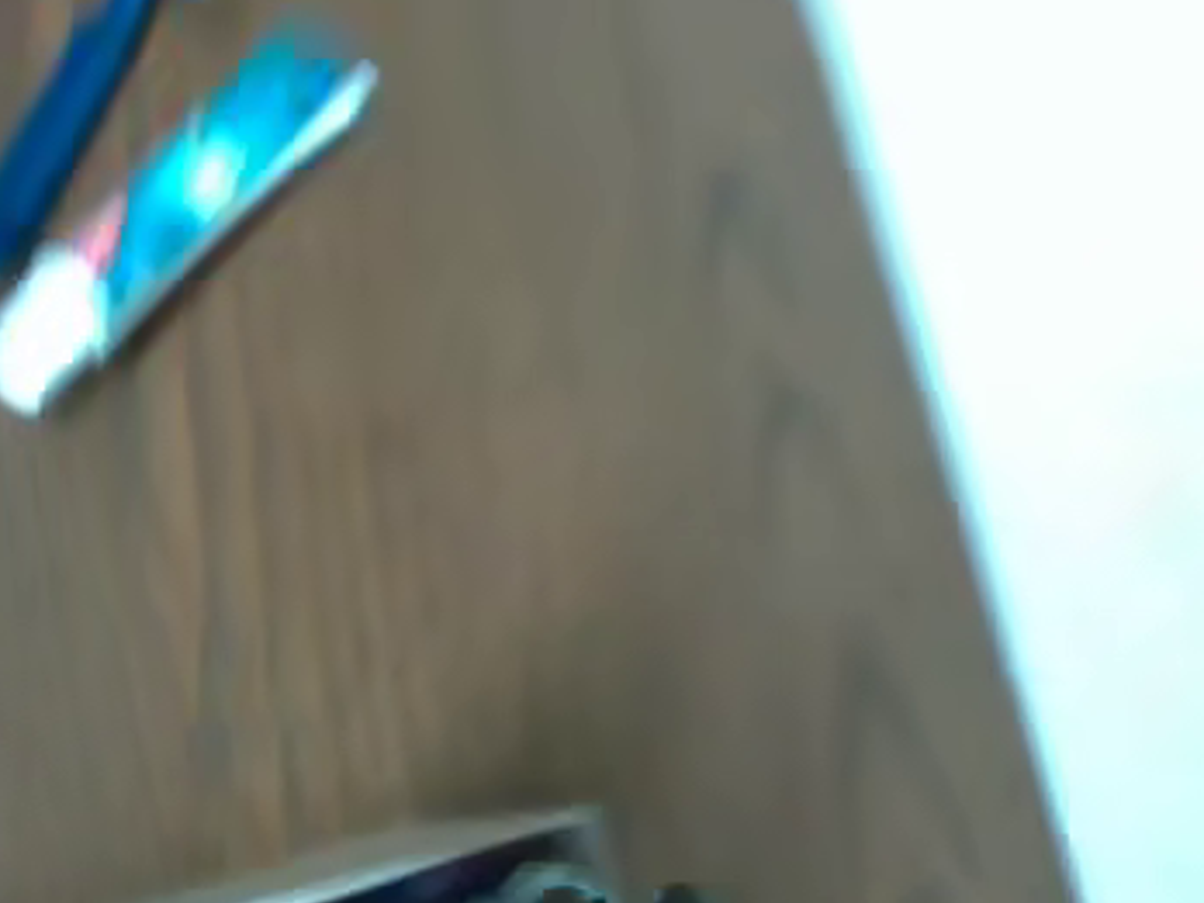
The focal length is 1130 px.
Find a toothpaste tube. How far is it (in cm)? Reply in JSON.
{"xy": [98, 278], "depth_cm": 26.8}
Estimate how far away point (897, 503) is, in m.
0.471
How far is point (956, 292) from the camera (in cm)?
48.8
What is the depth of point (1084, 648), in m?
0.469
